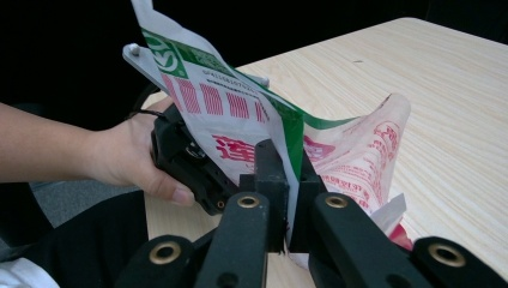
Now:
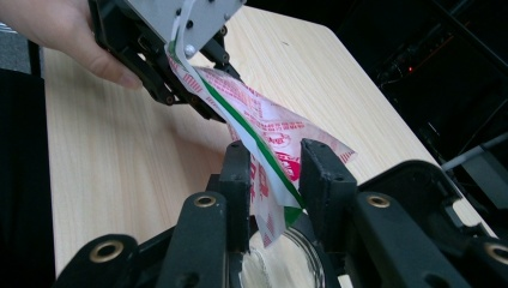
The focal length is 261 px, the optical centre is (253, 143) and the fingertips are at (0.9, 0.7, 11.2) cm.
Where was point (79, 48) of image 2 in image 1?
[141, 172]
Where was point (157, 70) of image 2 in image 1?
[206, 175]
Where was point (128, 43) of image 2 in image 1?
[178, 152]
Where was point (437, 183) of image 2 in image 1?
out of view
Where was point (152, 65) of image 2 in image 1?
[201, 170]
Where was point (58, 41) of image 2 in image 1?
[126, 171]
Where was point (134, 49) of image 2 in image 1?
[183, 157]
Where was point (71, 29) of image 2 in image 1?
[136, 159]
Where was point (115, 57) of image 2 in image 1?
[168, 173]
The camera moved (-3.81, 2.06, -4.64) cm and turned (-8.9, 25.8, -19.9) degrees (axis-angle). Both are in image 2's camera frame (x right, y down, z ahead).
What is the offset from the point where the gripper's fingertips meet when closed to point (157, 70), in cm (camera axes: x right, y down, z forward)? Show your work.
Same point in image 1: (206, 175)
Lens distortion: small
With the camera's turn undone = (206, 175) rotated by (8.9, -25.8, 19.9) degrees = (63, 91)
Shift in x = 63 - 157 = -94 px
Pixels from centre = 63 - 253 = -190 px
Depth = (focal length * move right - pixels from centre * move ahead) / shift = (261 * (-3.81) - (-190) * (-4.64)) / (-94) = (-994.41 - 881.6) / (-94) = -1876.01 / (-94) = 20.0 cm
Right of the camera = (x - centre x) * depth / focal length = (157 - 253) * 20.0 / 261 = -7.4 cm
Down from the camera = (y - centre y) * depth / focal length = (70 - 143) * 20.0 / 261 = -5.6 cm
Offset = (right, down, depth) - fingertips = (-7.4, -5.6, 20.0) - (0.9, 0.7, 11.2) = (-8.3, -6.3, 8.8) cm
Would closing now pinch that exact spot? no
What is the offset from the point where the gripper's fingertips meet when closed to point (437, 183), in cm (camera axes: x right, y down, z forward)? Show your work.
Same point in image 1: out of view, so can't triangulate
Depth ~ 14.3 cm
Right of the camera = (x - centre x) * depth / focal length = (437 - 253) * 14.3 / 261 = 10.1 cm
Down from the camera = (y - centre y) * depth / focal length = (183 - 143) * 14.3 / 261 = 2.2 cm
Offset = (right, down, depth) - fingertips = (10.1, 2.2, 14.3) - (0.9, 0.7, 11.2) = (9.2, 1.5, 3.1) cm
Would closing now pinch that exact spot? no
